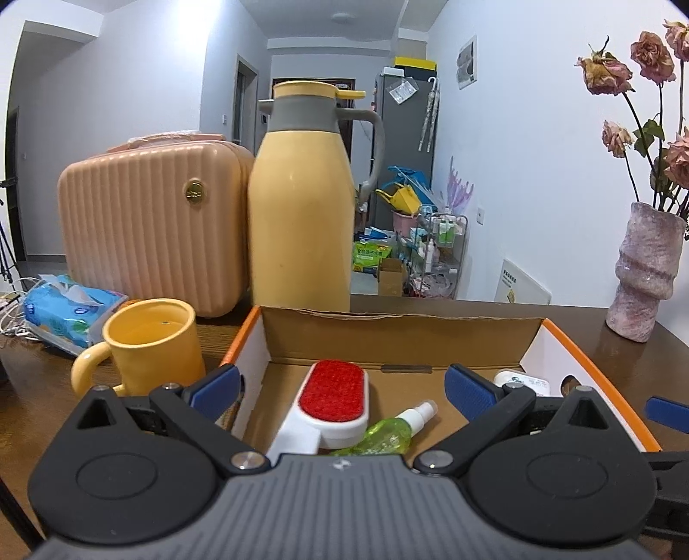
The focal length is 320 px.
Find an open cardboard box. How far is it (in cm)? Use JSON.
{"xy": [401, 340], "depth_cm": 33.4}
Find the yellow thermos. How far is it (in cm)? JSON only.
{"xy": [301, 207], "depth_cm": 35.8}
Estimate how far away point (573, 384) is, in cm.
25.2
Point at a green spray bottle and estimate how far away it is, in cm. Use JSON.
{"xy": [390, 433], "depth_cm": 22.4}
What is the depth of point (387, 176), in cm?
268.5
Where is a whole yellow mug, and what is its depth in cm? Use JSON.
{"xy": [150, 345], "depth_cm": 22.9}
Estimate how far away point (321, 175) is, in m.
0.35
